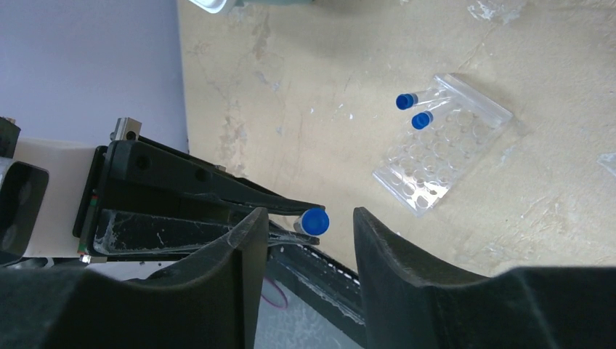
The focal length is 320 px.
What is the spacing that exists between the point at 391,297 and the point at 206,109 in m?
0.67

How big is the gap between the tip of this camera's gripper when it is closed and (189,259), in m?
0.07

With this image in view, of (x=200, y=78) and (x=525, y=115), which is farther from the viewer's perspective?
(x=200, y=78)

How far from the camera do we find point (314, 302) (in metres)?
0.56

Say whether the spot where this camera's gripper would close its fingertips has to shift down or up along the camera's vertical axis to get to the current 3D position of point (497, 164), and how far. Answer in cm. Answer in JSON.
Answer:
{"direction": "up", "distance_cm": 3.0}

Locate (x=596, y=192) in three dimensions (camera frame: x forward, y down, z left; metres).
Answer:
(0.261, 0.011, -0.237)

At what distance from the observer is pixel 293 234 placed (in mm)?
197

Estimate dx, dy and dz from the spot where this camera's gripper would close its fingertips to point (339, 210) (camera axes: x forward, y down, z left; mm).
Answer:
(325, 31, -40)

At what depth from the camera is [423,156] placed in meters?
0.36

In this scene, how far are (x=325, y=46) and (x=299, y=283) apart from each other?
40.2cm

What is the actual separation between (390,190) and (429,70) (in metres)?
0.15

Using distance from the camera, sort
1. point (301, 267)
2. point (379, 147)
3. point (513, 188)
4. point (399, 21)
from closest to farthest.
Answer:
point (513, 188)
point (399, 21)
point (379, 147)
point (301, 267)

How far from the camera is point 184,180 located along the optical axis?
176 mm

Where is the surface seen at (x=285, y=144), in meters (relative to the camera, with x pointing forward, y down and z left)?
(0.522, -0.058, 0.046)

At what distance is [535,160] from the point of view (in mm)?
286

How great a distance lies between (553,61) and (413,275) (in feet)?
0.94

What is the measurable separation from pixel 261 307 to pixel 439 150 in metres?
0.54

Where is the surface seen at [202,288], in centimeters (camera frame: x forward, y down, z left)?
(6.2, 2.1, 2.2)

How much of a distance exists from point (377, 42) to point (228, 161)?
0.41m

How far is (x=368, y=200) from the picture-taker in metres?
0.43

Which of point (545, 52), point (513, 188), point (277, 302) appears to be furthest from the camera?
point (277, 302)

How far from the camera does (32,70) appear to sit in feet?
1.90

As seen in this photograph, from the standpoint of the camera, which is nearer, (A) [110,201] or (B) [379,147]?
(A) [110,201]

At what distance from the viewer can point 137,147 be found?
161 mm

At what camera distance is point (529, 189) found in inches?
11.60

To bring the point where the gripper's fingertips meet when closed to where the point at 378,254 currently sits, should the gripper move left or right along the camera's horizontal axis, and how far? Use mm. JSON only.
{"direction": "right", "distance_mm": 20}
